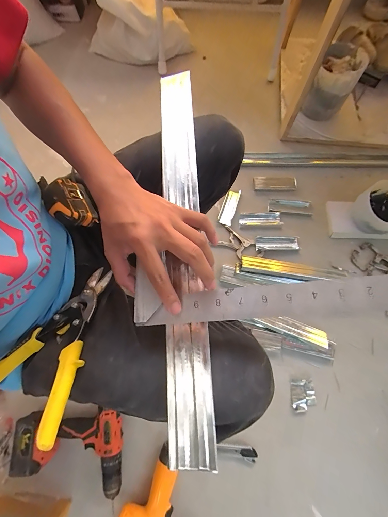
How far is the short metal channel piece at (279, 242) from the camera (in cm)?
74.5
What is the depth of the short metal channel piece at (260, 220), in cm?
78.1
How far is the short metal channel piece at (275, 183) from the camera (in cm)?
80.9
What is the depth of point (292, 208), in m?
0.769
